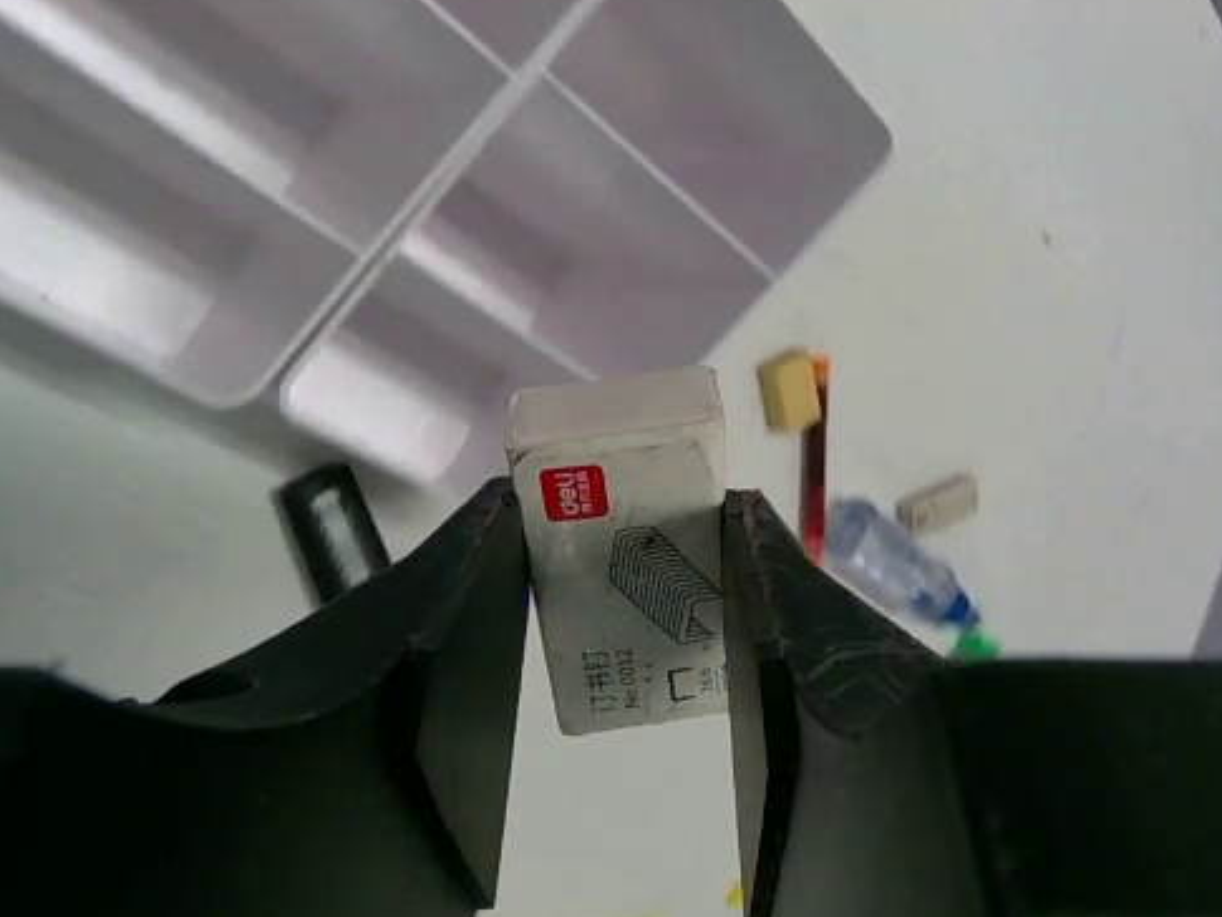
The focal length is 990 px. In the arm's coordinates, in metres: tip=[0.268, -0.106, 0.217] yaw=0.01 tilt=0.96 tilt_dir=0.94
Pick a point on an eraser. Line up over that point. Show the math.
Eraser: pixel (792, 404)
Going straight down, the gripper lands at: (628, 506)
Gap right in the picture ≈ 0.236 m
Gap up in the picture ≈ -0.036 m (measured parallel to the ground, though from here the point appears above the landing spot)
Picture right, in the arm's axes = (cos(yaw), sin(yaw)) = (cos(0.01), sin(0.01)) = (1.000, 0.010)
Picture up, in the arm's axes = (-sin(yaw), cos(yaw)) = (-0.010, 1.000)
Move = gap right × picture right + gap up × picture up = 0.236 × (1.000, 0.010) + (-0.036) × (-0.010, 1.000) = (0.236, -0.034) m
Target = tip + move = (0.268, -0.106) + (0.236, -0.034) = (0.504, -0.140) m
Distance to move = √(0.236² + (-0.034)²) = 0.238 m
Lined up to begin with (within 0.02 m)? 0.238 ≥ 0.02, so no
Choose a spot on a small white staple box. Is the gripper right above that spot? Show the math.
Small white staple box: pixel (618, 462)
Going straight down, the gripper lands at: (628, 506)
Gap right in the picture ≈ -0.010 m
Gap up in the picture ≈ 0.011 m
Picture right, in the arm's axes = (cos(yaw), sin(yaw)) = (cos(0.01), sin(0.01)) = (1.000, 0.010)
Picture up, in the arm's axes = (-sin(yaw), cos(yaw)) = (-0.010, 1.000)
Move = gap right × picture right + gap up × picture up = -0.010 × (1.000, 0.010) + 0.011 × (-0.010, 1.000) = (-0.010, 0.011) m
Target = tip + move = (0.268, -0.106) + (-0.010, 0.011) = (0.258, -0.095) m
Distance to move = √((-0.010)² + 0.011²) = 0.015 m
Lined up (within 0.02 m)? 0.015 < 0.02, so yes
